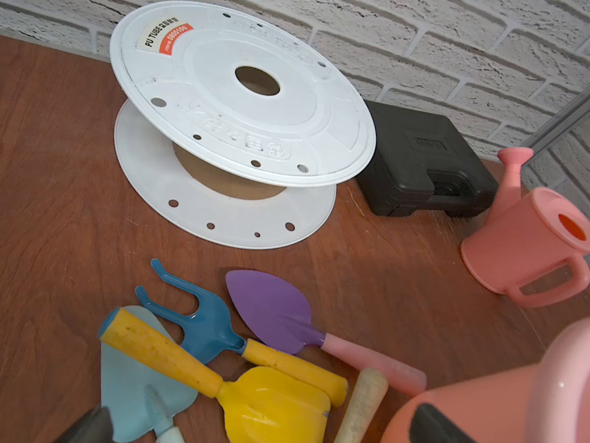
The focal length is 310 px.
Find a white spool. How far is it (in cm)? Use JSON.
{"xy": [230, 89], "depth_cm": 32.4}
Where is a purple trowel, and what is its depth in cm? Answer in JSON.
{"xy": [271, 305], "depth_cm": 31.7}
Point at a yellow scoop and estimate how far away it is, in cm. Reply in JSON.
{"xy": [274, 409], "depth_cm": 26.1}
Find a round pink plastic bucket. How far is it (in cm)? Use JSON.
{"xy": [553, 409], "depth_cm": 13.7}
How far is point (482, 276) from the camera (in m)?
0.450
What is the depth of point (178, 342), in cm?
27.5
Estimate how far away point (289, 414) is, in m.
0.262
